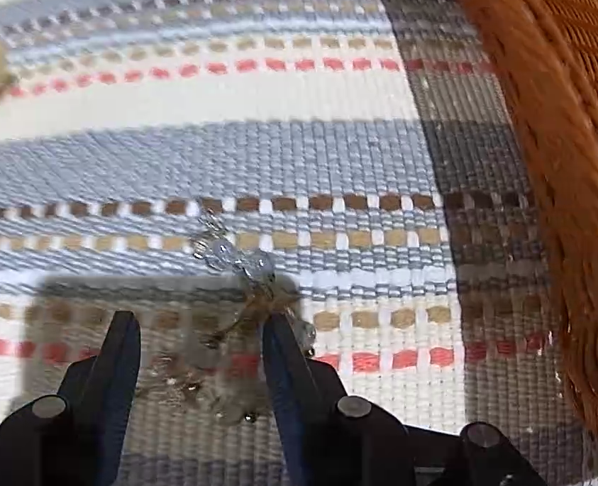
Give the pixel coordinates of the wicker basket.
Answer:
(580, 62)

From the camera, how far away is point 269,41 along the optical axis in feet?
0.614

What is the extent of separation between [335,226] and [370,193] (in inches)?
0.76

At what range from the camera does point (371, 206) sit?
157mm

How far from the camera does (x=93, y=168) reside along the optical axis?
0.520 feet

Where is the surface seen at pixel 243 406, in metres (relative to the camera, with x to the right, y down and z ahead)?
(-0.015, 0.051, 0.129)

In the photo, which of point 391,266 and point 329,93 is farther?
point 329,93

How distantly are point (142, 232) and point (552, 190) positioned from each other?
14.7cm

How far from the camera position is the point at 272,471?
0.121 meters

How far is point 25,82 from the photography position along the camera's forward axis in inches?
6.95

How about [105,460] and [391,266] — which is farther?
[391,266]

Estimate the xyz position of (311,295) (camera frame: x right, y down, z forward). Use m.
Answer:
(0.004, 0.017, 0.144)

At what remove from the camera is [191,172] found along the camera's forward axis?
15.9cm

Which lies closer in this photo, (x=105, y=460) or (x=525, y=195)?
(x=105, y=460)

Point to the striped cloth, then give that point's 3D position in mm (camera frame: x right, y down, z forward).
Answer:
[204, 40], at (-41, -95, 187)

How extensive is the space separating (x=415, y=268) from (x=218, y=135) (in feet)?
0.295

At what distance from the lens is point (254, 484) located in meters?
0.119

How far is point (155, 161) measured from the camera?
161mm

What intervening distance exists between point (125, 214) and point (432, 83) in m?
0.142
